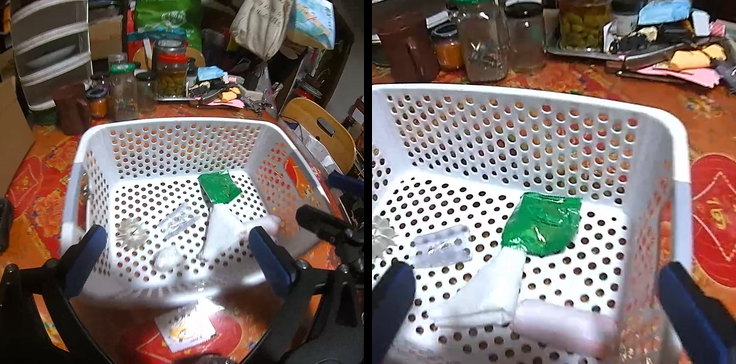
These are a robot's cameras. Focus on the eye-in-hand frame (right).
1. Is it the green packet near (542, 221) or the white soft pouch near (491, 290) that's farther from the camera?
The green packet
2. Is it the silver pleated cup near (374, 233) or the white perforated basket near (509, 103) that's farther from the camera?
The silver pleated cup
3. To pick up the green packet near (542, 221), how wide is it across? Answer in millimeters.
~65 mm
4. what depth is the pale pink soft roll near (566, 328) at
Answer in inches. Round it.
~8 in
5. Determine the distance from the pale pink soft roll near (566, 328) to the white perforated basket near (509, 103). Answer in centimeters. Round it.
~18 cm
